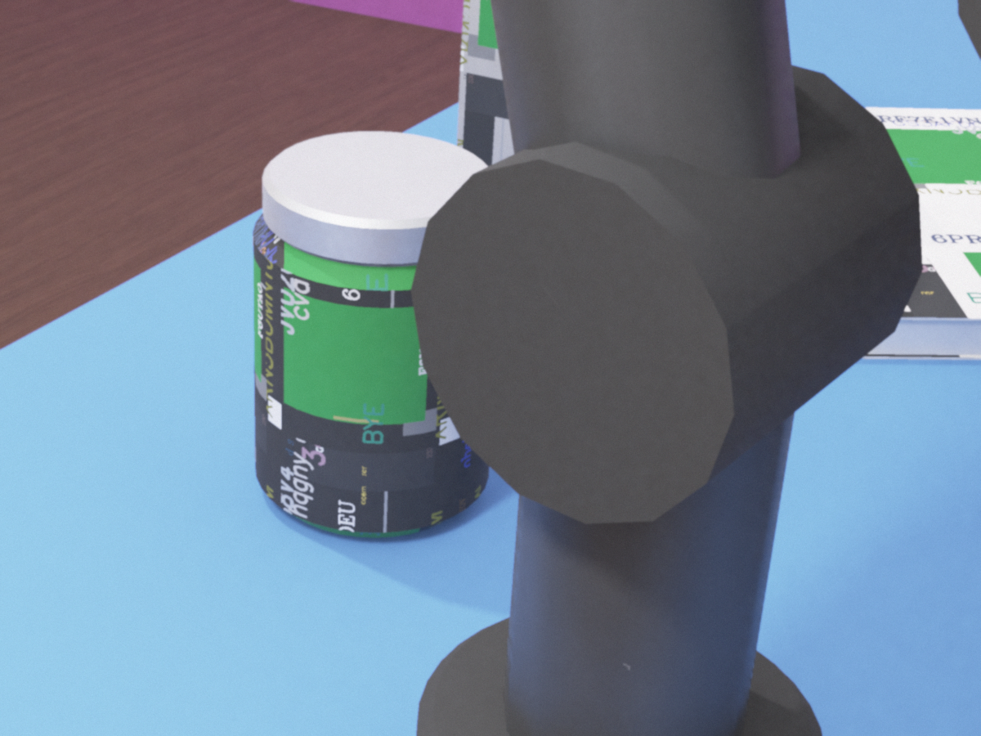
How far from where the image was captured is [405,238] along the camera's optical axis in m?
0.510

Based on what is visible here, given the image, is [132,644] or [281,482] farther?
[281,482]

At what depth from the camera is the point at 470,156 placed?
0.552 metres

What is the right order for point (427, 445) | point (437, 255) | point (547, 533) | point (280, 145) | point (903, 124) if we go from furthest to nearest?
point (280, 145) > point (903, 124) > point (427, 445) > point (547, 533) > point (437, 255)

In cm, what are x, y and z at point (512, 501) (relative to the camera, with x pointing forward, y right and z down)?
(58.5, 0.7, 4.4)

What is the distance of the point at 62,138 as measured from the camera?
10.265 feet

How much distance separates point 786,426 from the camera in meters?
0.387

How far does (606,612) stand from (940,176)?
0.468m

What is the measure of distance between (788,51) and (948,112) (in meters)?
0.549

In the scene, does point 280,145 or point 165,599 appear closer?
point 165,599

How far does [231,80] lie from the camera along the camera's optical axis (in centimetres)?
342.4

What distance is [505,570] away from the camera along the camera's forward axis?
55.2cm

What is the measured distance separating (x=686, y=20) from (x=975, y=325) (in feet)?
1.254

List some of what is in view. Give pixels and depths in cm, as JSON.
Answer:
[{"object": "jar", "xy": [353, 338], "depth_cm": 52.1}]

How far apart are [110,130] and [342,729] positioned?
2812 millimetres

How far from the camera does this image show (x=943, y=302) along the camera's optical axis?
691mm

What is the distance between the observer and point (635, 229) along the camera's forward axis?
332 millimetres

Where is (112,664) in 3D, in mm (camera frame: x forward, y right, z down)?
(502, -106, 83)
